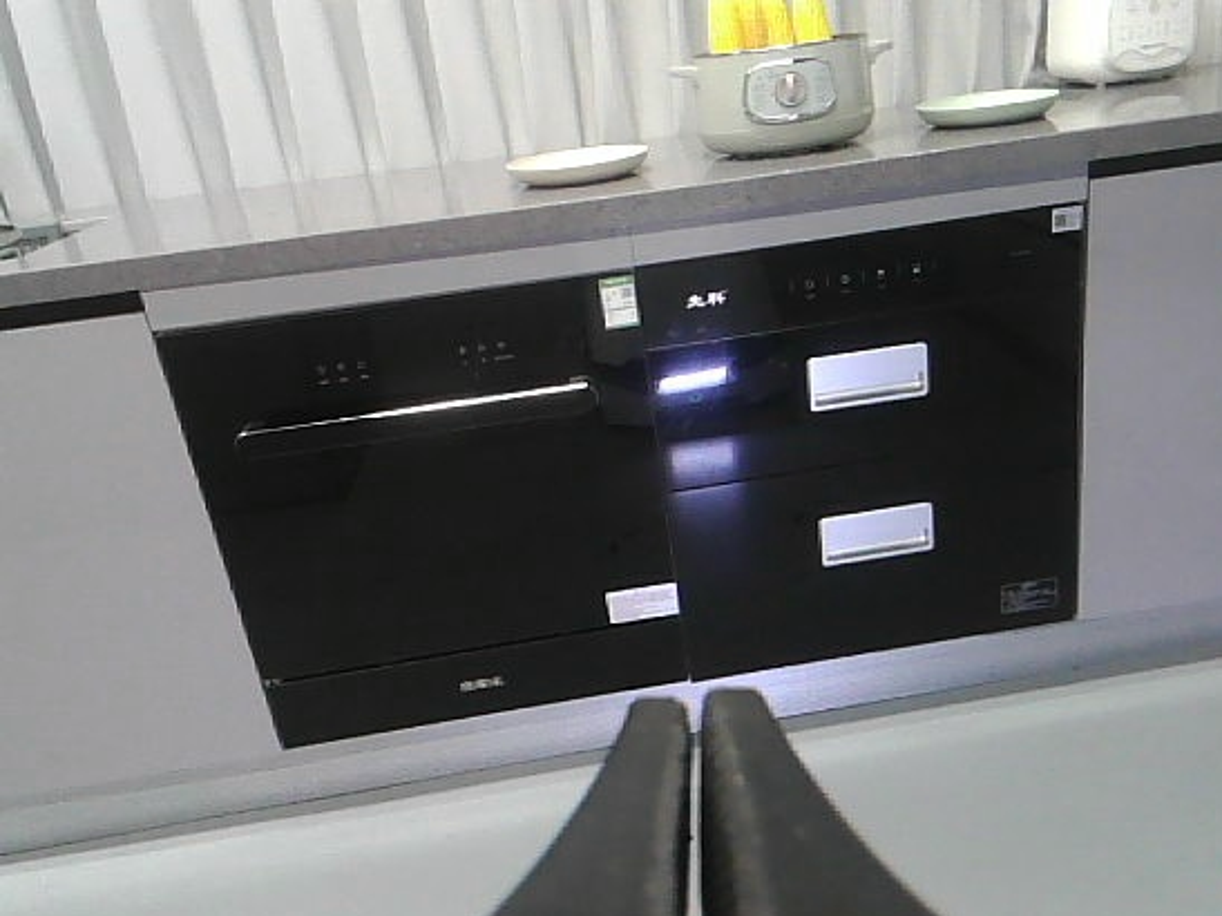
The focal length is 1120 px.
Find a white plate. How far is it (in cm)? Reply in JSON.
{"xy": [597, 161], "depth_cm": 144.5}
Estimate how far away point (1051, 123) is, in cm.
145.6
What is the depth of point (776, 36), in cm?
156.8
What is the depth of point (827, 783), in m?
1.554
